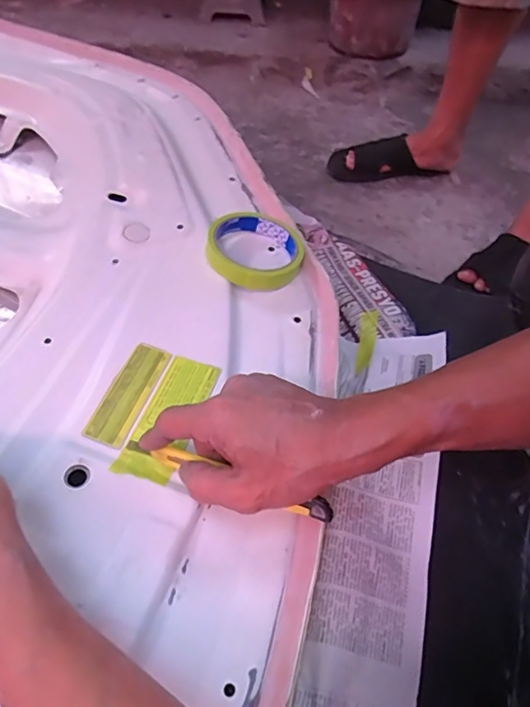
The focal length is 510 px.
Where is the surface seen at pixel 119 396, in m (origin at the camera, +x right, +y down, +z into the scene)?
(-0.111, 0.033, 0.389)

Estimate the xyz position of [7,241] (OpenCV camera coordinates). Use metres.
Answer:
(-0.281, -0.123, 0.557)

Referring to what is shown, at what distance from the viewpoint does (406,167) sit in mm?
1073

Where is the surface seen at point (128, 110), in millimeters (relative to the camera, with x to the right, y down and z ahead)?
(-181, -323, 676)

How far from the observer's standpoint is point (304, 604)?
32.1cm

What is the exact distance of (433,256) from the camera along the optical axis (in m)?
0.93

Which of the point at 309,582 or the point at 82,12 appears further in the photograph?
the point at 82,12

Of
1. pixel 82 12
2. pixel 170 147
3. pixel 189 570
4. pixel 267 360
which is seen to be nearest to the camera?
pixel 189 570

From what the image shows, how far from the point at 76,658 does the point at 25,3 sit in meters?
1.92

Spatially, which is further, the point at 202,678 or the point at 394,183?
the point at 394,183

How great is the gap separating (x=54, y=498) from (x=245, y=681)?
16.2 centimetres

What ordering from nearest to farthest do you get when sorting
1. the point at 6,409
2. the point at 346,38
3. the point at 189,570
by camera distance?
the point at 189,570 < the point at 6,409 < the point at 346,38

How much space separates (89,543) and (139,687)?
0.368 ft

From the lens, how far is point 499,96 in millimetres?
1312

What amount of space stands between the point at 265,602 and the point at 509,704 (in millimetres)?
209

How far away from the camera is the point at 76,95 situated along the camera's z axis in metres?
0.71

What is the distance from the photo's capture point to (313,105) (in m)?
1.28

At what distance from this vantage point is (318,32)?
1.45 meters

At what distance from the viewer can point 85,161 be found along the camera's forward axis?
619 millimetres

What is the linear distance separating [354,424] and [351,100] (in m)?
1.23

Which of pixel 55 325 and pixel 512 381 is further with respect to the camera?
pixel 55 325

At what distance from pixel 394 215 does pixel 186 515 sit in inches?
32.41

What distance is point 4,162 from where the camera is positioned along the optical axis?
0.70m
